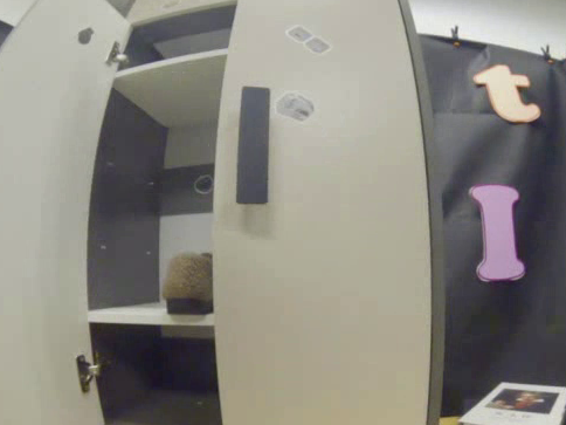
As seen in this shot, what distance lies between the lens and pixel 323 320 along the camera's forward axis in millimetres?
399

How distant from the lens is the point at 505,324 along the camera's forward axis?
82.5 centimetres

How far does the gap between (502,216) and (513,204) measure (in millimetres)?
57

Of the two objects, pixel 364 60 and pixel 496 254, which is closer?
pixel 364 60

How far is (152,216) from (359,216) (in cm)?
49.8

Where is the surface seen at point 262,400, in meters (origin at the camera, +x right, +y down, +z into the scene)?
(-0.027, 0.233, 0.365)

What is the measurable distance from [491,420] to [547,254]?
622 millimetres

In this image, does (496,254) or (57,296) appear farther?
(496,254)

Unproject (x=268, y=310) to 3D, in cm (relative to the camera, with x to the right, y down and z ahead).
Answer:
(-1.7, 12.2, 40.0)

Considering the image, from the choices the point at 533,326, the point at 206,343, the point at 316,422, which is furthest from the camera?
the point at 533,326

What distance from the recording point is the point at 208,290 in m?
0.493

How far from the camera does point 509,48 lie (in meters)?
1.069

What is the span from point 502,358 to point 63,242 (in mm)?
1033

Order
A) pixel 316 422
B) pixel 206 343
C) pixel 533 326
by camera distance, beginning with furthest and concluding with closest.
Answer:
pixel 533 326 → pixel 206 343 → pixel 316 422

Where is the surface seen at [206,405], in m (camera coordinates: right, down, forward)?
(-0.133, 0.341, 0.518)

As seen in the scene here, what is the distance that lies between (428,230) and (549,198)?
75.3 centimetres

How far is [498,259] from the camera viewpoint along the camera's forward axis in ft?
2.857

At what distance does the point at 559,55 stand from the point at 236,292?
1476 millimetres

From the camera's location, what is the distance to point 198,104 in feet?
2.411

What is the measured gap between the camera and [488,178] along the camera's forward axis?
0.932m

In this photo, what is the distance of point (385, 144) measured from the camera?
1.484 ft

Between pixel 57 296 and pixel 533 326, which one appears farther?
pixel 533 326

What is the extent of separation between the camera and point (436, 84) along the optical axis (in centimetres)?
105.0
